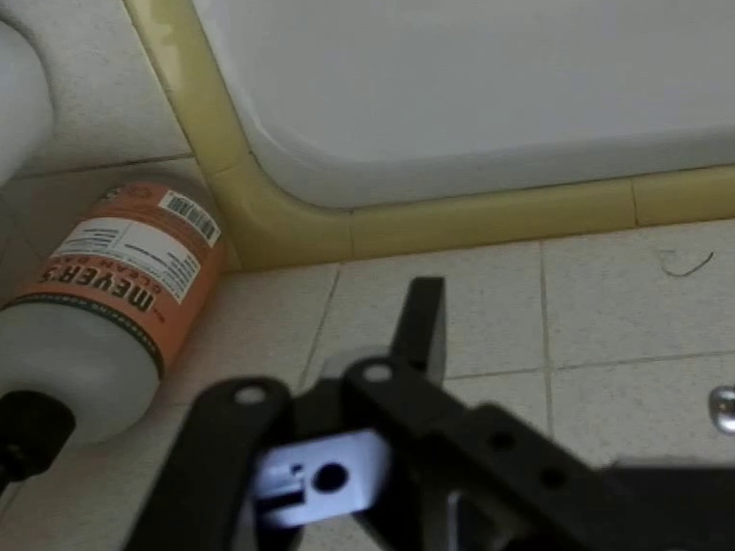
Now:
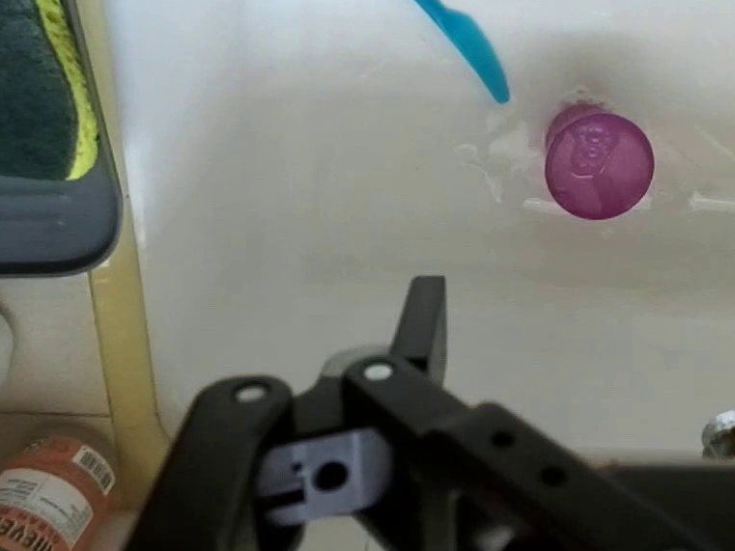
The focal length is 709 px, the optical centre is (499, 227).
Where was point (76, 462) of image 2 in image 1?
[164, 207]
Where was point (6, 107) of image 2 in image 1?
out of view
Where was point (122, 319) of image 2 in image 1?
[165, 15]
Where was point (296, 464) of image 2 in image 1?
on the gripper
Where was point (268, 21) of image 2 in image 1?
out of view
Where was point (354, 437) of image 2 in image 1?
on the gripper
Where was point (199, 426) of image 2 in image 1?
on the gripper
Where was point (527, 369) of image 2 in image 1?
[701, 51]
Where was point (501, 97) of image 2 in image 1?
out of view
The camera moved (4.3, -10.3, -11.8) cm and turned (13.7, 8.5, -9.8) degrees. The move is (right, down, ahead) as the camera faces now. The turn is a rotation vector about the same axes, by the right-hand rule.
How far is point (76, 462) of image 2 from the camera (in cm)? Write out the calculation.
Match in image 1: (164, 207)
Lens distortion: small
With the camera's turn undone = (164, 207) rotated by (-13.7, -8.5, 9.8) degrees = (13, 311)
Parallax in y = 311 - 462 = -151 px
Pixels from centre = 311 - 227 = 84 px
Depth = (focal length · move down - pixels from centre · move ahead) / parallax = (709 · (-10.3) - 84 · (-11.8)) / (-151) = (-7302.7 - (-991.2)) / (-151) = -6311.5 / (-151) = 41.8 cm
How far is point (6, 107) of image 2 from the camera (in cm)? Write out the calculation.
Match in image 1: out of view, so can't triangulate
Depth ≈ 30.0 cm
